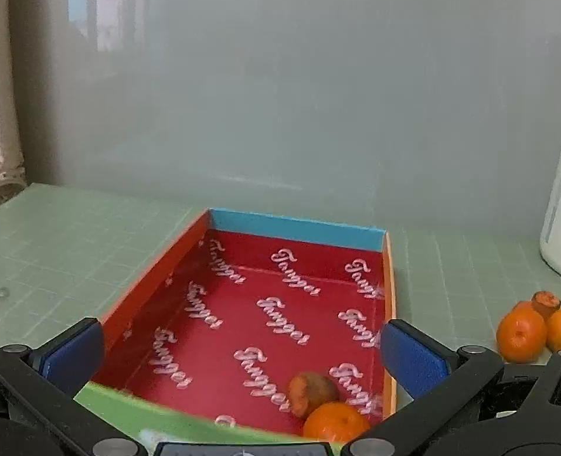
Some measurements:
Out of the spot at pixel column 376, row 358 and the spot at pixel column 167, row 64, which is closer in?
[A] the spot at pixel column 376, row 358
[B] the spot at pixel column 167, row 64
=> A
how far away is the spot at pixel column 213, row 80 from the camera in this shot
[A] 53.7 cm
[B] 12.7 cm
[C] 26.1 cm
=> A
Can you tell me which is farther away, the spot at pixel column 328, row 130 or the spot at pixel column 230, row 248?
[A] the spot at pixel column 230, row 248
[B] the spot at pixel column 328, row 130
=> B
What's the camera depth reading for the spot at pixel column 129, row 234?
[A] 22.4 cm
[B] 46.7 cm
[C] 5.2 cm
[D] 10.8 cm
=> B
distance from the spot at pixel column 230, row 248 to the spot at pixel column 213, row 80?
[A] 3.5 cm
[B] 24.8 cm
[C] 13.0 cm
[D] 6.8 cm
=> B
